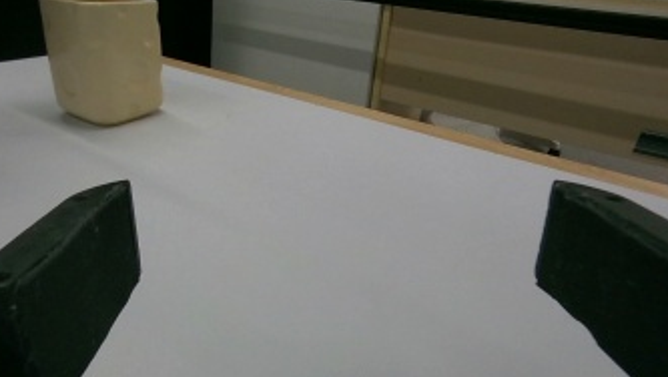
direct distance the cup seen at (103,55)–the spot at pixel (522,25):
127.3 centimeters
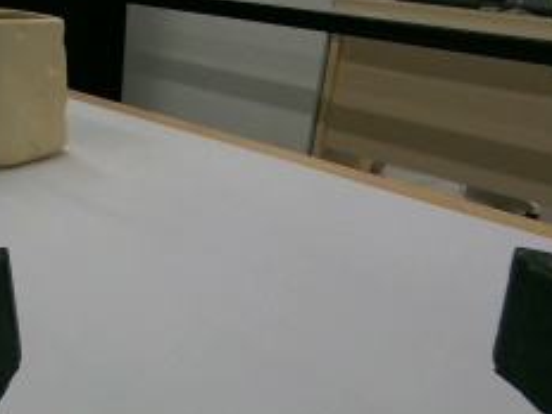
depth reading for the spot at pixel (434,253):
35.5 centimeters
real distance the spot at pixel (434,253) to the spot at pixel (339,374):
15.4 centimeters
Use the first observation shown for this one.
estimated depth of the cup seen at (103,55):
35.3 centimeters
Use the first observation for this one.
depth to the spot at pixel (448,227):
30.0 centimeters
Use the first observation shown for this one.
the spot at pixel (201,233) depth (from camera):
26.1 centimeters
